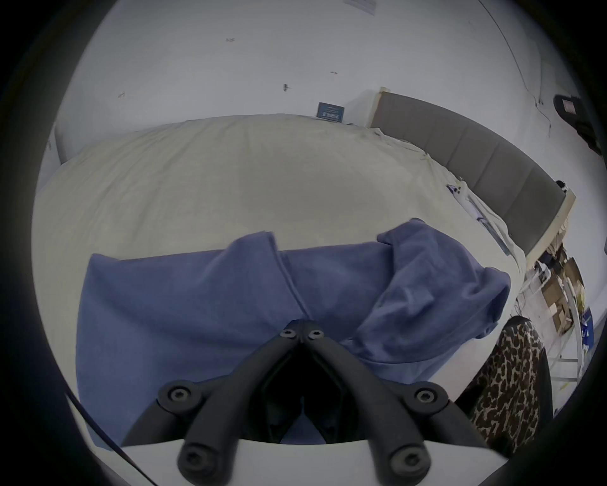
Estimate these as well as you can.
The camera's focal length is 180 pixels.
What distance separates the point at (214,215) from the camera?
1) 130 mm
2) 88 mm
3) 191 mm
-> 3) 191 mm
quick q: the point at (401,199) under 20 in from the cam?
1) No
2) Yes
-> 2) Yes
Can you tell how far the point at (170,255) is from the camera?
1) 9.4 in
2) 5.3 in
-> 2) 5.3 in
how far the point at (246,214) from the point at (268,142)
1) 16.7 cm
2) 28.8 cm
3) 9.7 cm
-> 2) 28.8 cm
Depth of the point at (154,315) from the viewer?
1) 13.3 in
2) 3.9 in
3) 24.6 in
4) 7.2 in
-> 2) 3.9 in
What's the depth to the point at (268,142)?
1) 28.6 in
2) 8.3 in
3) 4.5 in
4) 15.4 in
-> 4) 15.4 in
